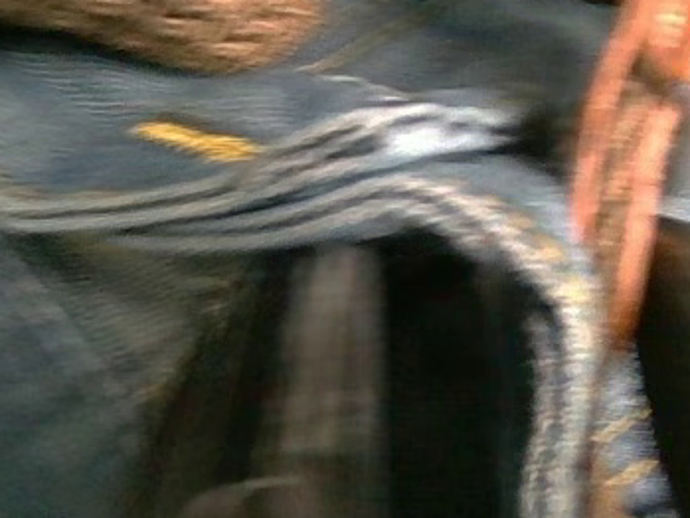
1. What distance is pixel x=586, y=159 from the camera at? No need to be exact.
8 centimeters.
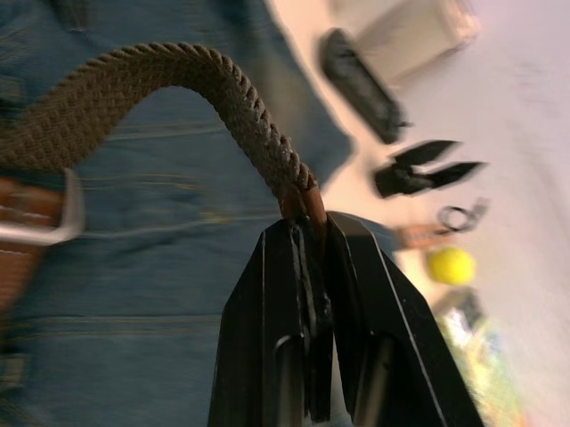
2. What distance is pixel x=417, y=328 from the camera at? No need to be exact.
6 centimeters.
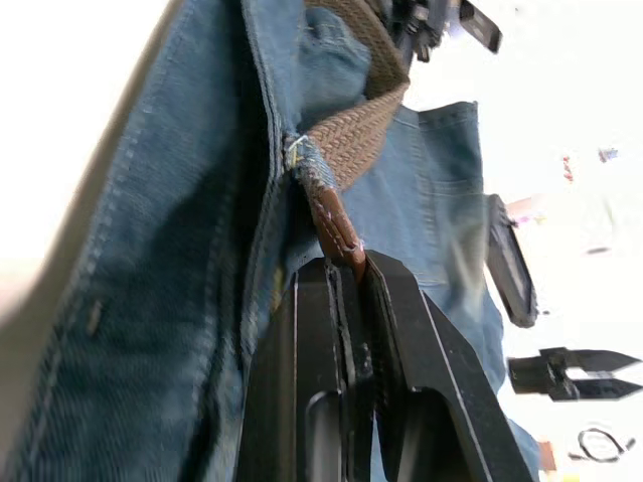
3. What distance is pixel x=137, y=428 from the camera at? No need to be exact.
9 centimeters.
